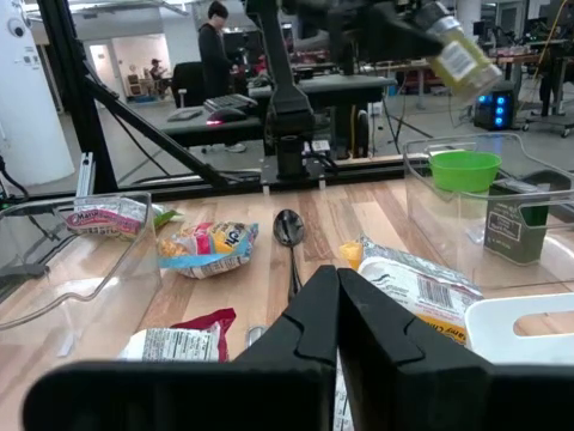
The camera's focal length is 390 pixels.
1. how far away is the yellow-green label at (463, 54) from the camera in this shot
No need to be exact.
about 0.4 m
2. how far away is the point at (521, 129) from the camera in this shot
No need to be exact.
about 4.5 m
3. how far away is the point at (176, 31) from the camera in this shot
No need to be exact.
about 4.3 m
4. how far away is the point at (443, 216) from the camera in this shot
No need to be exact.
about 0.4 m
